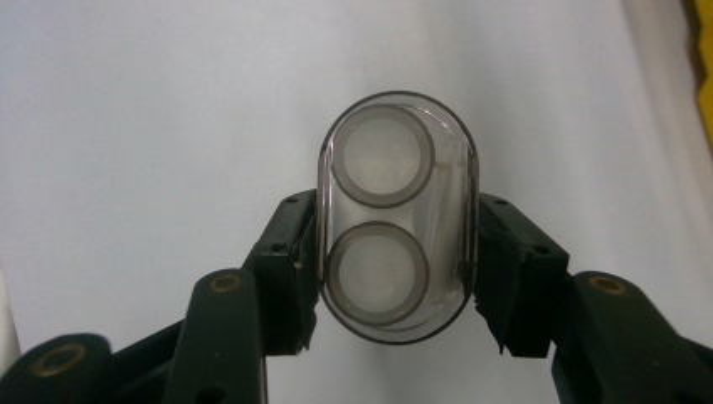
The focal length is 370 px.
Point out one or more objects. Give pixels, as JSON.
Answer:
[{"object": "clear oblong capsule", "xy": [397, 217]}]

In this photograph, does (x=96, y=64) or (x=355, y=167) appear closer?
(x=355, y=167)

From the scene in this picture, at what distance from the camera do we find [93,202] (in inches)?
6.33

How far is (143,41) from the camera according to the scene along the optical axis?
166mm

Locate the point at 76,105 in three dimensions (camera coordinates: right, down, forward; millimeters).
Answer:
(-125, -43, 162)

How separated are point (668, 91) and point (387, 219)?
0.195m

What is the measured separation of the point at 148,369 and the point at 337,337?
112 mm

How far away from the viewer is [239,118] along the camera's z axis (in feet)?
0.551

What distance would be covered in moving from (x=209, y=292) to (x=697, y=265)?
228 millimetres

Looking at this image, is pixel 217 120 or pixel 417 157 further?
pixel 217 120

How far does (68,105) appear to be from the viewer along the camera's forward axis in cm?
16.2

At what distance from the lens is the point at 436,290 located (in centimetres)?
7.7

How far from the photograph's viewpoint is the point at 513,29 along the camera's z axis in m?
0.181

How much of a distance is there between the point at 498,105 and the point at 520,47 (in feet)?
0.104

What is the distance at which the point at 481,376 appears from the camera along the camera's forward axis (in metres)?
0.171

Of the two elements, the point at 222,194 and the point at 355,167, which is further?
the point at 222,194

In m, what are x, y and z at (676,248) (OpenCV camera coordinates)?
(0.160, 0.023, 0.181)

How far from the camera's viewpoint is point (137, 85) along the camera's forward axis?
165mm
